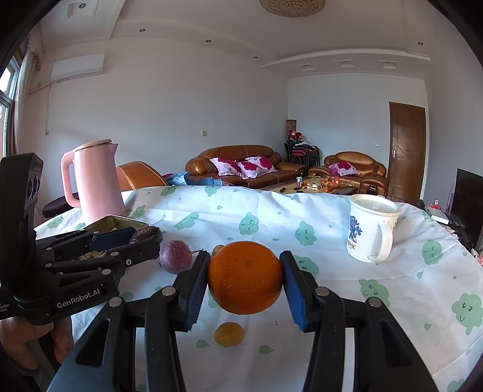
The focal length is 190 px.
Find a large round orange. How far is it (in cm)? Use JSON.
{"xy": [245, 277], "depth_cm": 9.4}
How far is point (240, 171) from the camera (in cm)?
263.5
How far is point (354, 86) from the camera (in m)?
2.911
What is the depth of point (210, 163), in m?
2.621
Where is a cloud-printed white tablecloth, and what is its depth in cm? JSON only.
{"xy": [377, 289], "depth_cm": 19.0}
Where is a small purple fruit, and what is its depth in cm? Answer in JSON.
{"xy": [175, 256], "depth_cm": 23.5}
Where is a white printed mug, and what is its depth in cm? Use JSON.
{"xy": [370, 231], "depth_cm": 23.4}
